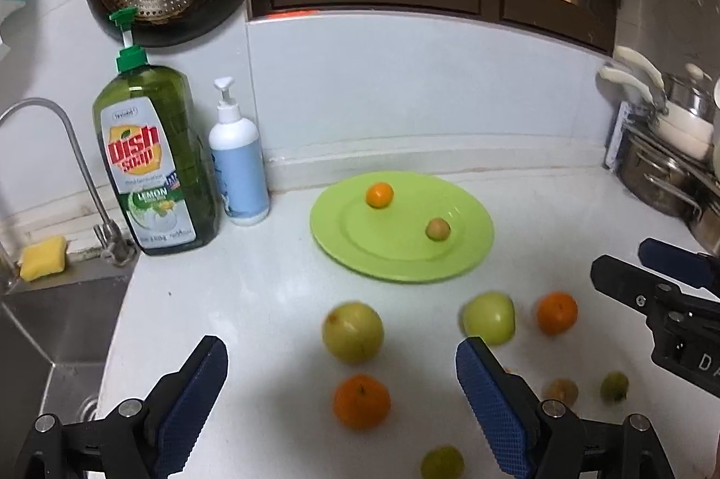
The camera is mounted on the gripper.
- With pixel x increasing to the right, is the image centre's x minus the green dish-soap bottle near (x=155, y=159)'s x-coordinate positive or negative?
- positive
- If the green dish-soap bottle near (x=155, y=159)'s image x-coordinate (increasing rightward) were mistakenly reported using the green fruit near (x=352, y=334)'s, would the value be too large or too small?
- too large
